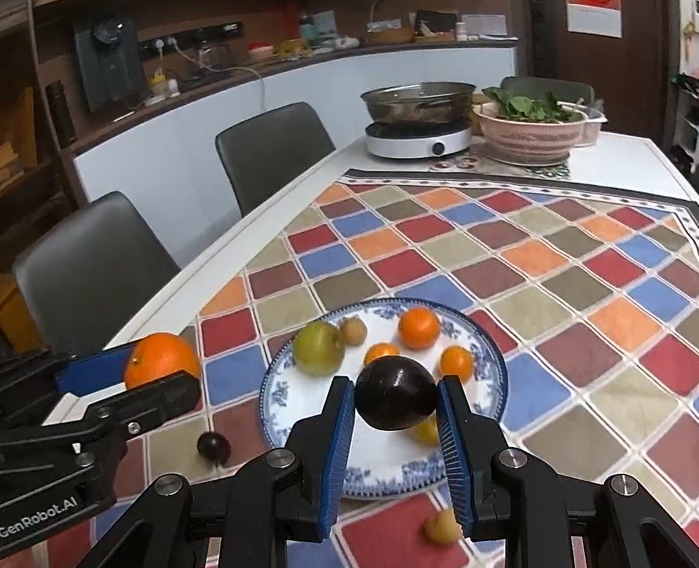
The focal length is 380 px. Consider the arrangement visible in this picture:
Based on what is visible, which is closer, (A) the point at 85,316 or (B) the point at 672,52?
(A) the point at 85,316

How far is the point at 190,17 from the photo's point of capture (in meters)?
1.298

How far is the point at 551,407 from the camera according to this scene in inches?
10.61

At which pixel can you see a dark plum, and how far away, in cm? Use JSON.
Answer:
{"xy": [397, 393], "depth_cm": 11.3}

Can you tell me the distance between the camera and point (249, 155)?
89.7 cm

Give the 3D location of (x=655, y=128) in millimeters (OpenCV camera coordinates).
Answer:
(1796, -955, 1580)

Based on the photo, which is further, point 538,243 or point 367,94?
point 367,94

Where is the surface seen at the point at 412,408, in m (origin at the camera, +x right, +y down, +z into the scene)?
(0.019, 0.039, 0.113)

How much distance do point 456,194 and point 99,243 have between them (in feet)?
2.580

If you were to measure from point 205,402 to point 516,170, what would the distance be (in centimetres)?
67.2

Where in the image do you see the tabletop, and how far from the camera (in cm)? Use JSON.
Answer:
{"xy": [605, 292], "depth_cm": 35.9}

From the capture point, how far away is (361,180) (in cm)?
74.7

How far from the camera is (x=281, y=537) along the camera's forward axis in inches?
2.44

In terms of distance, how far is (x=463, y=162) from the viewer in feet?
2.450

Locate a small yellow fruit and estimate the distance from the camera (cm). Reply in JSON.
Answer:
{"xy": [443, 526], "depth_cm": 19.8}

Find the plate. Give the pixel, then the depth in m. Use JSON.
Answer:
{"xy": [280, 397], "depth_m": 0.327}

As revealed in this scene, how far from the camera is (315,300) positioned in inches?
17.70

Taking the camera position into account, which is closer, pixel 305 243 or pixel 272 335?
pixel 272 335

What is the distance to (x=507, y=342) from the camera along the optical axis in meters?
0.338

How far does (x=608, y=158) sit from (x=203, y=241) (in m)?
1.208

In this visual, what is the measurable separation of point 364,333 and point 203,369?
0.183m
